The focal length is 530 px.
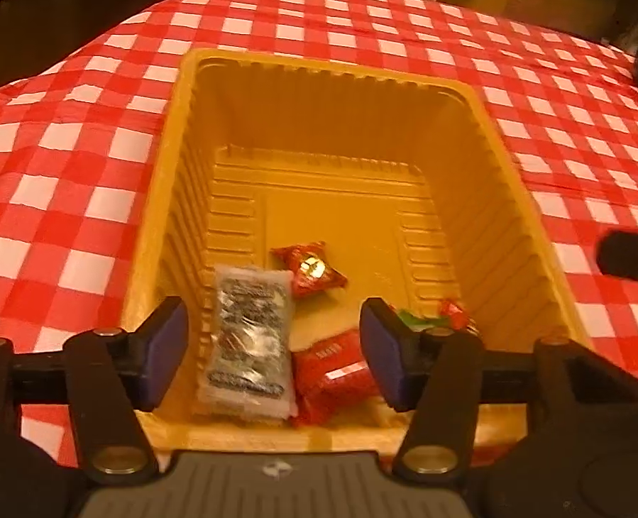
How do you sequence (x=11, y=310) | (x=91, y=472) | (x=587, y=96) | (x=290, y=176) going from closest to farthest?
(x=91, y=472) < (x=11, y=310) < (x=290, y=176) < (x=587, y=96)

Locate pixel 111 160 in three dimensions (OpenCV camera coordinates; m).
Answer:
(-0.144, -0.066, 0.344)

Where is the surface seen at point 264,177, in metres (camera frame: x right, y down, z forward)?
(-0.038, -0.057, 0.365)

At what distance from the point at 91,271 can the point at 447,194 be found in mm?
242

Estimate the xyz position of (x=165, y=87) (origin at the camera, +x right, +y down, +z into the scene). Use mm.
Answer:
(-128, -142, 412)

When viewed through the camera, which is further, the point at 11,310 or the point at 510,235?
the point at 510,235

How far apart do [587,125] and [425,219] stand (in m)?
0.29

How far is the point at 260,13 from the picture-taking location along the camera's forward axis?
535 mm

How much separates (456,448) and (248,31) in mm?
514

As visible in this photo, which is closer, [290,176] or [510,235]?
[510,235]

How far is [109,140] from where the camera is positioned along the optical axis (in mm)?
353

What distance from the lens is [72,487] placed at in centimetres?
5.6

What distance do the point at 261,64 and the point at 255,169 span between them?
0.243ft

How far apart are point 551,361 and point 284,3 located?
582 mm

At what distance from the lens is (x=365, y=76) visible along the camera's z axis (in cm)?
35.9

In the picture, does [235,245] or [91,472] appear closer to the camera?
[91,472]

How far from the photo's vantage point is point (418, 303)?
31.9 cm

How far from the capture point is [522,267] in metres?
0.28

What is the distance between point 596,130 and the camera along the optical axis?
0.52 meters

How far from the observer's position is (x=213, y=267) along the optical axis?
12.00 inches

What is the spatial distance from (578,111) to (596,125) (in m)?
0.03

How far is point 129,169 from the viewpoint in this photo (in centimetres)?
34.2

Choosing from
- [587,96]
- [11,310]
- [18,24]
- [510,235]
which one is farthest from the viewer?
[18,24]
